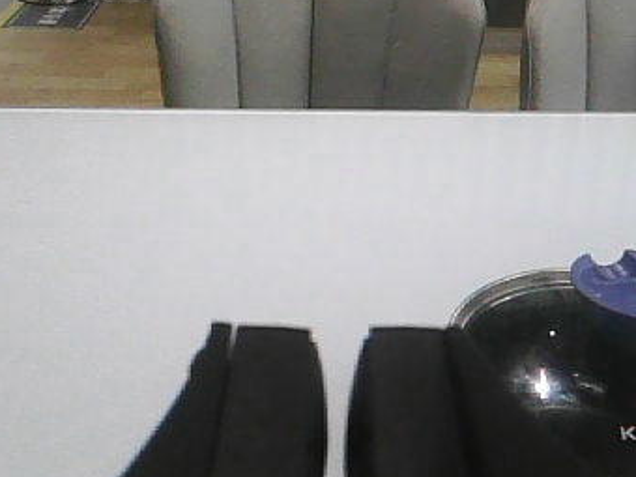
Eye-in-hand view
[request] Which of the spot at pixel 549,461 and the spot at pixel 10,382 is at the greater distance from the camera? Tell me briefly.
[reply] I think the spot at pixel 10,382.
[request] From the camera's point of view, which is nearer: the spot at pixel 242,317 or the spot at pixel 427,440? Tell me briefly.
[reply] The spot at pixel 427,440 is closest.
[request] Find the distance between the spot at pixel 202,360 and the camera. Tell me briefly.
[reply] It's 116 mm away.
